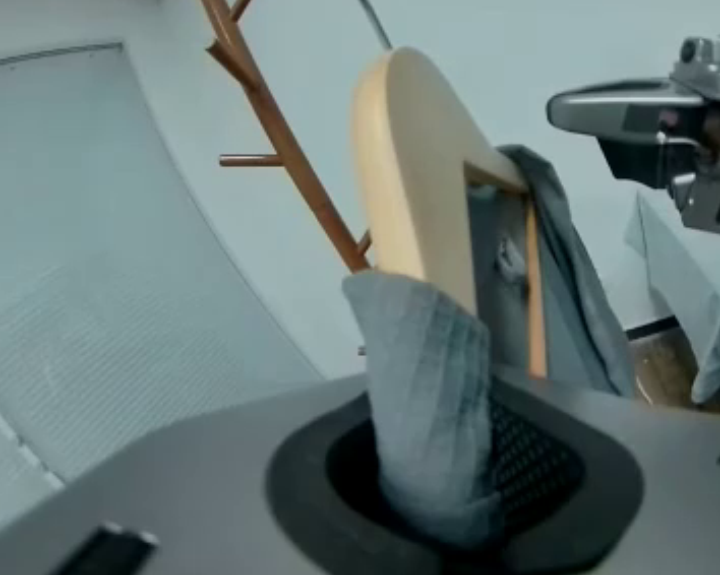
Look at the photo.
1. What depth would a depth sensor at the camera report for pixel (x=336, y=145) (m)?
1.068
2. Give the depth of pixel (x=238, y=240) relative to the camera. Give it in m.
1.372
3. How much distance separates the camera from pixel (x=259, y=25) (m)?
0.920
4. Is it more than 0.58 metres from the camera to pixel (x=279, y=192)? Reply YES or NO.
YES
5. How far is pixel (x=259, y=25) to pixel (x=279, y=192) (m)?
0.661
6. what depth is pixel (x=232, y=98) at
Give it in m.
1.133
